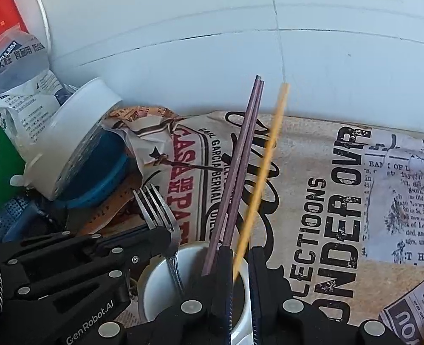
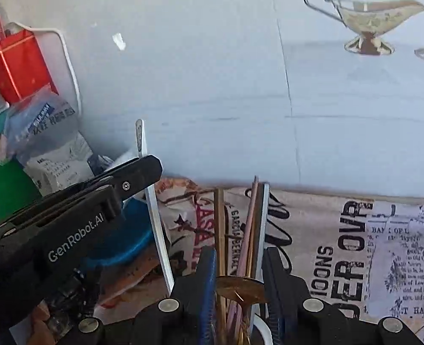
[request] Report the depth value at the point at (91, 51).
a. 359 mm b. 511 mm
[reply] a. 359 mm
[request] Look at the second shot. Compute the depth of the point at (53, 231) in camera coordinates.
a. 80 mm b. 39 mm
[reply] a. 80 mm
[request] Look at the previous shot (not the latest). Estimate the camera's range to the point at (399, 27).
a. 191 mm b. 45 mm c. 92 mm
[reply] a. 191 mm
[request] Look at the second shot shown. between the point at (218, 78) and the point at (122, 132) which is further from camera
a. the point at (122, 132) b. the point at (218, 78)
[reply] a. the point at (122, 132)
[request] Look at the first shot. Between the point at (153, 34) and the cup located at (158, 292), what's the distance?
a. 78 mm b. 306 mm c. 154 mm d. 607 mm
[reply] b. 306 mm
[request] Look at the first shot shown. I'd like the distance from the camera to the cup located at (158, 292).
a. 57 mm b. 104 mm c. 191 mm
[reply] c. 191 mm
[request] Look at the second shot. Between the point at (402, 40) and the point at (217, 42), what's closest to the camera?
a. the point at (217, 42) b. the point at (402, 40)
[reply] b. the point at (402, 40)
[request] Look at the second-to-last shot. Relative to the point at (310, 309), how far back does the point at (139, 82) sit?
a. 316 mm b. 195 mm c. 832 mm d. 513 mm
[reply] a. 316 mm
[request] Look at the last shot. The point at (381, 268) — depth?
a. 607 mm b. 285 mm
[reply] b. 285 mm
